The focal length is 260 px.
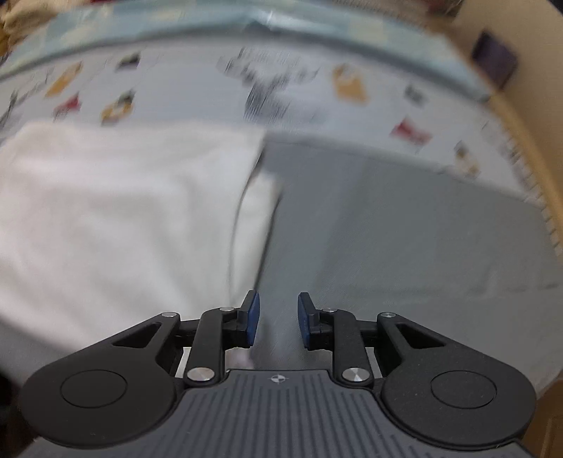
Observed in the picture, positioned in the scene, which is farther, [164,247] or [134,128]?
[134,128]

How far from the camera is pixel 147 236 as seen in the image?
0.793 feet

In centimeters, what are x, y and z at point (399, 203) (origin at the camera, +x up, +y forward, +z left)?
(4.2, 31.3, -15.5)

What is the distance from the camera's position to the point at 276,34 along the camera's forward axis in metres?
0.51

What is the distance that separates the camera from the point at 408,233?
0.29m

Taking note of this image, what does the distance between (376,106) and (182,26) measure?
52.2 cm

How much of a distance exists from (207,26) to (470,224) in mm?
710

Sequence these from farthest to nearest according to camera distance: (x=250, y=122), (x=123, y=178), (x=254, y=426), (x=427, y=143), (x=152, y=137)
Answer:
(x=427, y=143), (x=250, y=122), (x=152, y=137), (x=123, y=178), (x=254, y=426)

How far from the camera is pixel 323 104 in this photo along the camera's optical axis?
0.39 meters

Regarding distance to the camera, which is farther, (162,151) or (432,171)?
(432,171)

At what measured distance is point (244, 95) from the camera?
1.218 ft

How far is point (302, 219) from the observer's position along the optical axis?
28.0cm

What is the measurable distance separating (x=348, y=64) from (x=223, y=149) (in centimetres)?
40.1

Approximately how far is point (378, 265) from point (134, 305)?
246 millimetres

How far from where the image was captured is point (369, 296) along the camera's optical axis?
249 millimetres

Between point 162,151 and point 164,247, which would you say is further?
point 162,151

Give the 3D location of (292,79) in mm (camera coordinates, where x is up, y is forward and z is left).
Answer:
(281, 414, -25)

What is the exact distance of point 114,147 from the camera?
0.938 feet

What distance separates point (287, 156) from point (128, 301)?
0.805 feet

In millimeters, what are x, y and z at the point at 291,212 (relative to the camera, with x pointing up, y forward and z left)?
(25, 281, -13)

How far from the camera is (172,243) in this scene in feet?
0.80

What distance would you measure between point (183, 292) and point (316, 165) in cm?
21.6

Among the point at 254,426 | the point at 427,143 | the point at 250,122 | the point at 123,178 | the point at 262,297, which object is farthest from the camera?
the point at 427,143
